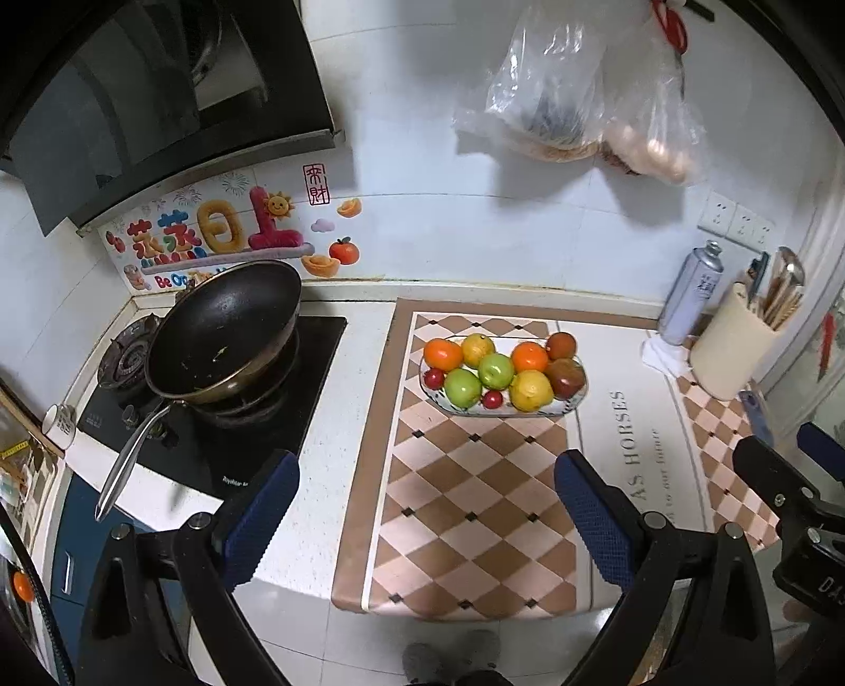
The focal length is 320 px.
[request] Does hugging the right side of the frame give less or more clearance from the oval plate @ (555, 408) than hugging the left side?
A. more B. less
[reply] B
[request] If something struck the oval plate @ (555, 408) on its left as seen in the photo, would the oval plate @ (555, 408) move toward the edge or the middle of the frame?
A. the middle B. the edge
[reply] B
